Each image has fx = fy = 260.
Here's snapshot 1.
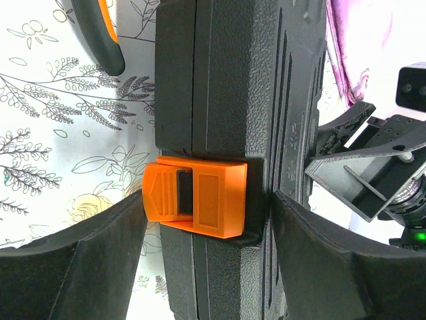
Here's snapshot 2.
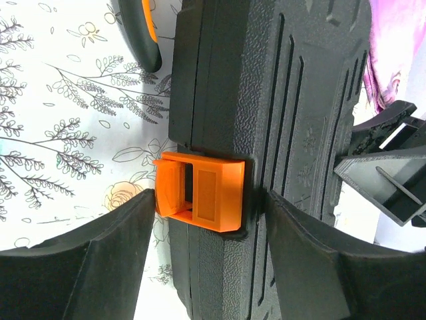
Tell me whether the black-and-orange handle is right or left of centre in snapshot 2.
left
